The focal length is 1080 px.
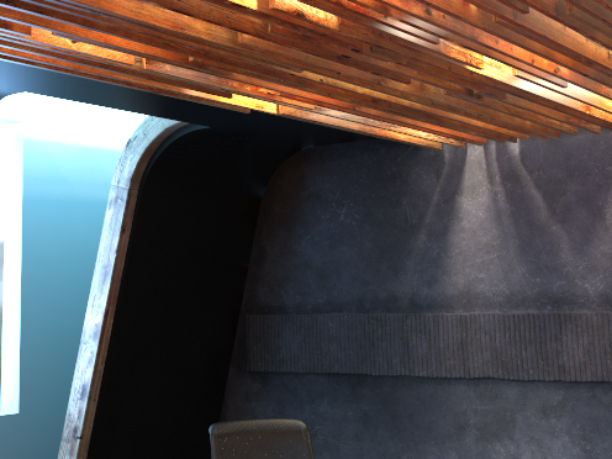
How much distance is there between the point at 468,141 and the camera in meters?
7.80

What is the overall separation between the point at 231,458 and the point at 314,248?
10.3 ft

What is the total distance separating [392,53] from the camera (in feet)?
16.1

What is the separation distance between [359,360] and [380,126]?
7.37ft

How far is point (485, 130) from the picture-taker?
24.2ft

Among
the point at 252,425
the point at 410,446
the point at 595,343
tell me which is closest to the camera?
the point at 252,425

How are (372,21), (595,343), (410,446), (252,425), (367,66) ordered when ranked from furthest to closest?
(410,446), (595,343), (252,425), (367,66), (372,21)

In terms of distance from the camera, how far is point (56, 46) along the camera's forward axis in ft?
14.5

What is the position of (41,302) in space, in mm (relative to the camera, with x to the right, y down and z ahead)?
(-2082, 582, 8551)

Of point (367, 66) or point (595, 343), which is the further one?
point (595, 343)

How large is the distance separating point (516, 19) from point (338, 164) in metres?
4.47

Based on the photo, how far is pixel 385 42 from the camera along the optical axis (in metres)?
4.70

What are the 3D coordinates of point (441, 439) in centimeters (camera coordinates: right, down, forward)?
(94, 147, 821)

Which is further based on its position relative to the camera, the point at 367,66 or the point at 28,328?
the point at 28,328

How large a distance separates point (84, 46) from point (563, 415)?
15.1 feet

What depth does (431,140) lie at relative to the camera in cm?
764

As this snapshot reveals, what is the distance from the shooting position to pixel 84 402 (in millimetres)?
7844

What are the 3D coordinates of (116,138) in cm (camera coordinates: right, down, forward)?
(-165, -78, 939)

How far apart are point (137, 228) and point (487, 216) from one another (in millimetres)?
2526

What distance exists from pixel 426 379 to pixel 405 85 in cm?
313

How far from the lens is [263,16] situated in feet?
13.6

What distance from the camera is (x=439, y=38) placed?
4.83 meters
